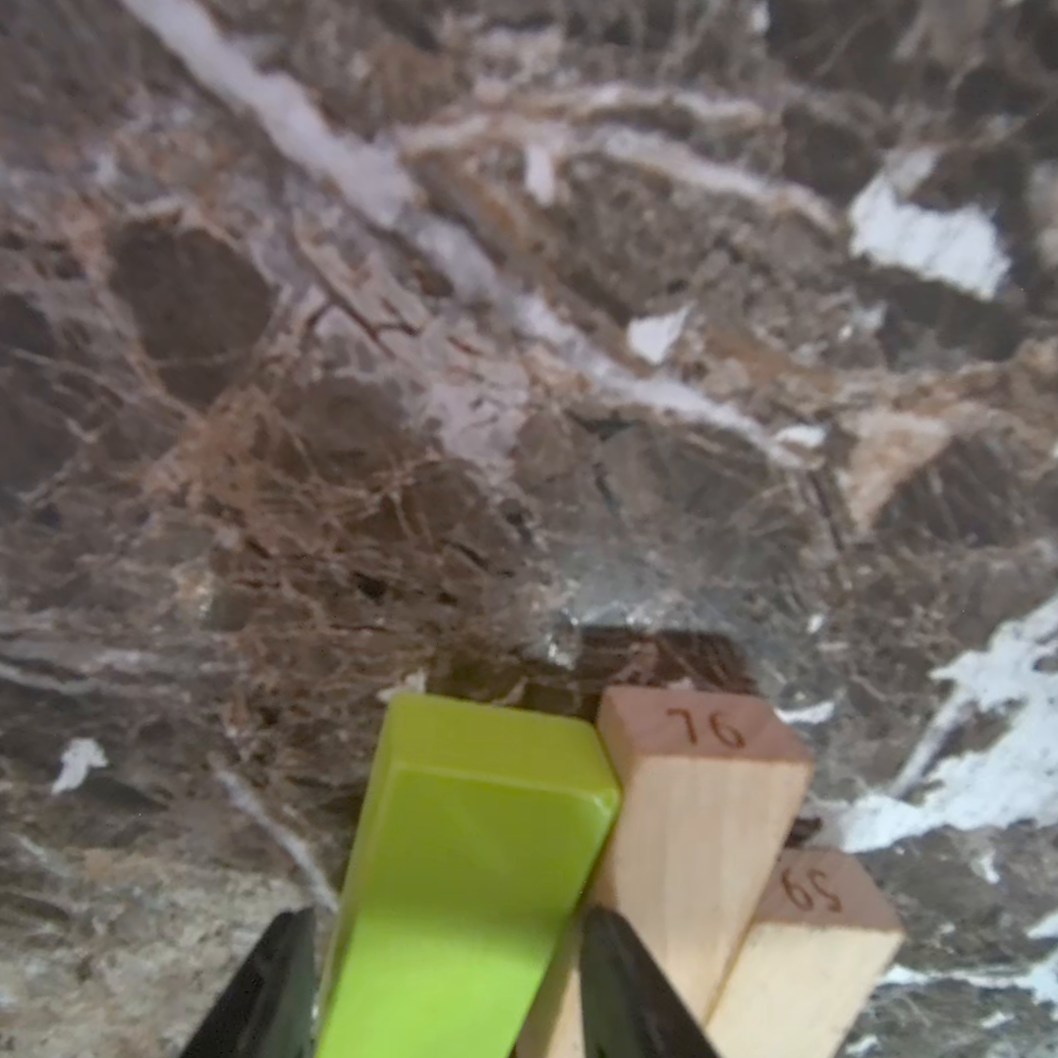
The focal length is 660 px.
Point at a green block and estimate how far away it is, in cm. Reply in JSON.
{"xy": [475, 816], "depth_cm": 8.0}
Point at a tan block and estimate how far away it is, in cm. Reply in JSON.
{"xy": [701, 807], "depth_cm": 8.6}
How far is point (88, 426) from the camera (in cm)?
7.5
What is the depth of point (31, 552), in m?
0.080
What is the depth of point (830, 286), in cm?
7.5
